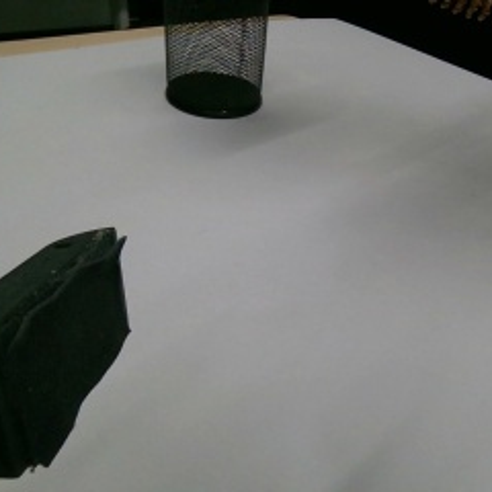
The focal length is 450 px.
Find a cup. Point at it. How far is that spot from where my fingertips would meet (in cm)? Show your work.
Where the fingertips would meet: at (344, 253), depth ≈ 11.2 cm
Cup: at (216, 27), depth ≈ 32.1 cm
Forward = object depth − fingertip depth = 32.1 − 11.2 = 20.9 cm
Right of the fingertips ≈ -7.4 cm
Down from the fingertips ≈ -16.0 cm
Distance = √(forward² + right² + down²) = √(20.9² + (-7.4)² + (-16.0)²) = 27.3 cm
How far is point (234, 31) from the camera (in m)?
0.326
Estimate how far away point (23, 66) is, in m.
0.389
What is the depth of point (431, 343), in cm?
22.0
